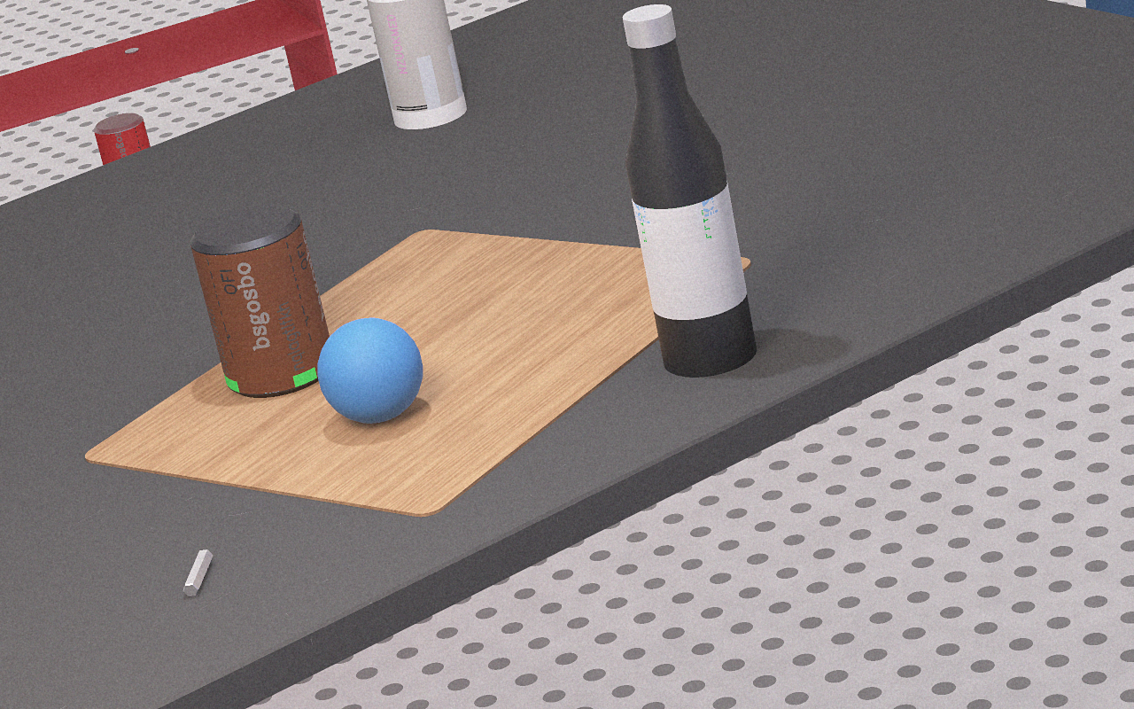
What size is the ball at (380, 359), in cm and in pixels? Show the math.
Physical size ≈ 6.5 cm
Edge pixels: (333, 407), (407, 333)
Size in pixels = √((407 − 333)² + (407 − 333)²) = 105 px
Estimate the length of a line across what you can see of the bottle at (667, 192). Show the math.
Physical size ≈ 5.9 cm
Edge pixels: (631, 199), (726, 181)
Size in pixels = √((726 − 631)² + (199 − 181)²) = 97 px
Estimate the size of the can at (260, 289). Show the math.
Physical size ≈ 12.5 cm
Edge pixels: (240, 209), (286, 393)
Size in pixels = √((286 − 240)² + (393 − 209)²) = 190 px
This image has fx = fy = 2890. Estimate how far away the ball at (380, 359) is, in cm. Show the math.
Depth = focal length × physical size ÷ size in pixels = 2890 × 6.5 ÷ 105 = 178.9 cm
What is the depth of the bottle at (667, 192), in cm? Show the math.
Depth = focal length × physical size ÷ size in pixels = 2890 × 5.9 ÷ 97 = 175.8 cm
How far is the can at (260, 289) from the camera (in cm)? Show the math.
Depth = focal length × physical size ÷ size in pixels = 2890 × 12.5 ÷ 190 = 190.1 cm
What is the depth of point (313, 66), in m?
3.856
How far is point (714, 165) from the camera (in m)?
1.768
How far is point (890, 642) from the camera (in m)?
3.215
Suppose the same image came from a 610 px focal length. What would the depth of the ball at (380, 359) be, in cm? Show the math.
Depth = focal length × physical size ÷ size in pixels = 610 × 6.5 ÷ 105 = 37.8 cm
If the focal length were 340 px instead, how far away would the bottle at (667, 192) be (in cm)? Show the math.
Depth = focal length × physical size ÷ size in pixels = 340 × 5.9 ÷ 97 = 20.7 cm
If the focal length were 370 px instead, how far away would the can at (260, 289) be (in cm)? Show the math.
Depth = focal length × physical size ÷ size in pixels = 370 × 12.5 ÷ 190 = 24.3 cm
